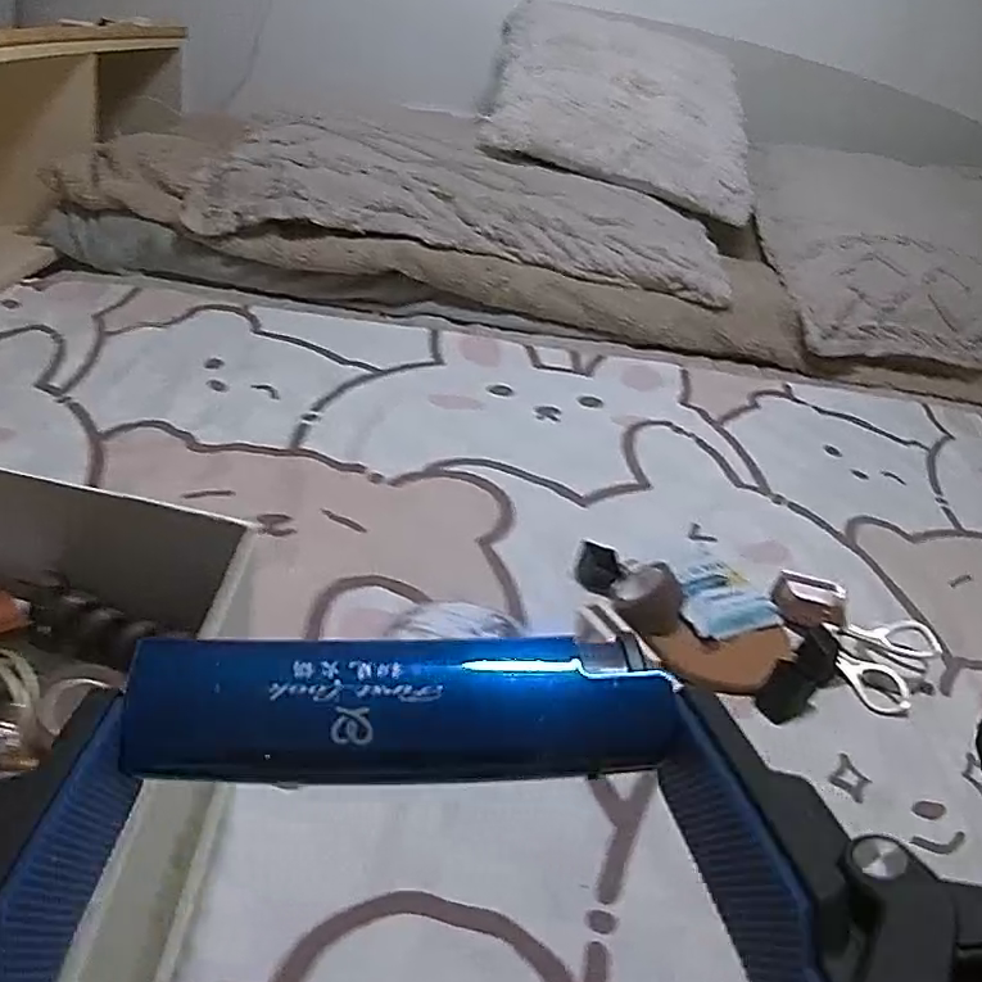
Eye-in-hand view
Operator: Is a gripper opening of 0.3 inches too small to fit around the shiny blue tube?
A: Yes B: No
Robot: A
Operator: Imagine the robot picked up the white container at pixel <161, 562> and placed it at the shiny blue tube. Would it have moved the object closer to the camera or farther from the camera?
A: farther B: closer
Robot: B
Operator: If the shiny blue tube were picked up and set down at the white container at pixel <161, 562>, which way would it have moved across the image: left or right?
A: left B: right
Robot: A
